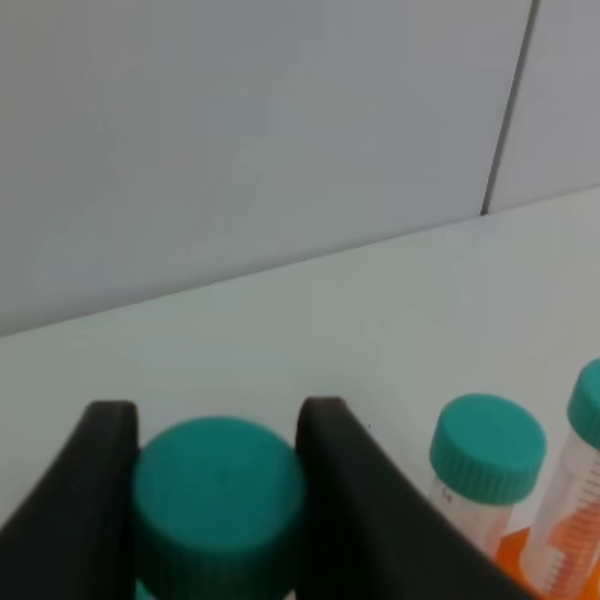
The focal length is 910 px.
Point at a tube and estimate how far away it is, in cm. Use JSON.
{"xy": [216, 517], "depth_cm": 9.9}
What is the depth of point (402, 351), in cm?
38.1
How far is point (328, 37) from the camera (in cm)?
37.1
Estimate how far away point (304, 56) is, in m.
0.372
